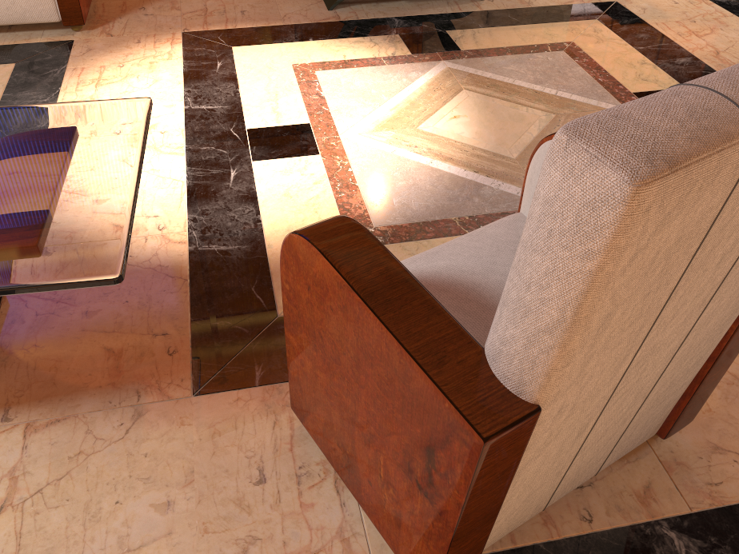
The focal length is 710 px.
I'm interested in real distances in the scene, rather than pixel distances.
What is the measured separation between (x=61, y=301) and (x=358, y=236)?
3.63 feet

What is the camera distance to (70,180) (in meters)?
1.48

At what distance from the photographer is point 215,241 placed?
2.12m

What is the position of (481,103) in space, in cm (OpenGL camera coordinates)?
(45, 70, -284)

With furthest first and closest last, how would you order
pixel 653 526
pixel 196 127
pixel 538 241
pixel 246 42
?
pixel 246 42 > pixel 196 127 > pixel 653 526 > pixel 538 241

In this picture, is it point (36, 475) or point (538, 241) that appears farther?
point (36, 475)

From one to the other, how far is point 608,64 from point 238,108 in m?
1.65

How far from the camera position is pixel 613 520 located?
1.46 m

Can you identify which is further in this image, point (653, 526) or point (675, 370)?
point (653, 526)

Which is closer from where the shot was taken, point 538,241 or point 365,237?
point 538,241

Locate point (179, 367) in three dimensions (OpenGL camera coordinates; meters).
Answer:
(-0.47, -0.22, -1.74)

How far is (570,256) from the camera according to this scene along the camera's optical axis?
774 millimetres

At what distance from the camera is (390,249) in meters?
2.11

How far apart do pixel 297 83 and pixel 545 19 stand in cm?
142

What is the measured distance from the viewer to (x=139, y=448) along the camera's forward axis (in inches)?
61.6

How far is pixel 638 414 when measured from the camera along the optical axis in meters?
1.32

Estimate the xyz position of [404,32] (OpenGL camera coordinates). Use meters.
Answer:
(0.17, 1.19, -3.40)

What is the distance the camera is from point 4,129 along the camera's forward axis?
5.39ft

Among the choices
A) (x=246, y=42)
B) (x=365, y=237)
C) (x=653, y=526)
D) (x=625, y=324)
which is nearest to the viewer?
(x=625, y=324)

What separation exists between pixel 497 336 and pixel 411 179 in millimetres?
1501

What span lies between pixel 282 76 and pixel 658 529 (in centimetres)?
227

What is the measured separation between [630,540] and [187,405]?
98cm

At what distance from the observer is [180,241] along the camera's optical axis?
83.6 inches
